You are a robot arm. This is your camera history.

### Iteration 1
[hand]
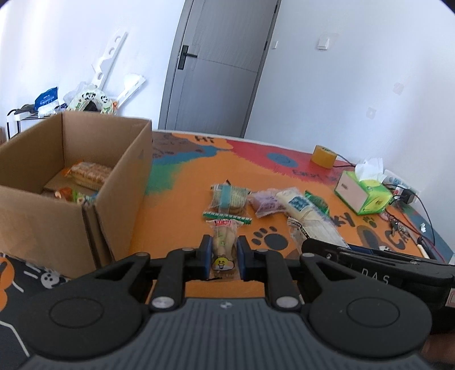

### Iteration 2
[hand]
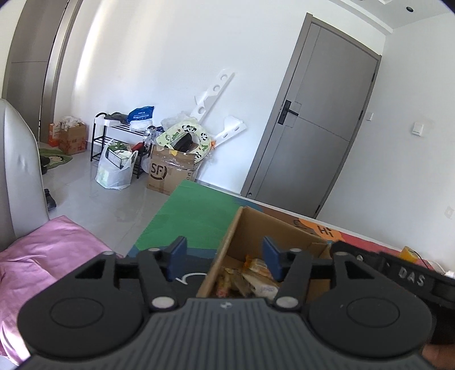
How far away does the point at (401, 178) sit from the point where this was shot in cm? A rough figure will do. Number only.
102

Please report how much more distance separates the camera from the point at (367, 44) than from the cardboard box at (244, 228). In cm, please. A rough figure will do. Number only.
102

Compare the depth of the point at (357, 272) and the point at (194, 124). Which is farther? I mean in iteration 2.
point at (194, 124)

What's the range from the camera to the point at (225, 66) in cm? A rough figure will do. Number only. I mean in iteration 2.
162

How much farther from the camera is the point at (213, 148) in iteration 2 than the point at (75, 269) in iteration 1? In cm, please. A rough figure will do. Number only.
155

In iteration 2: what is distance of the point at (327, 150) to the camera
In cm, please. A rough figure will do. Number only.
183

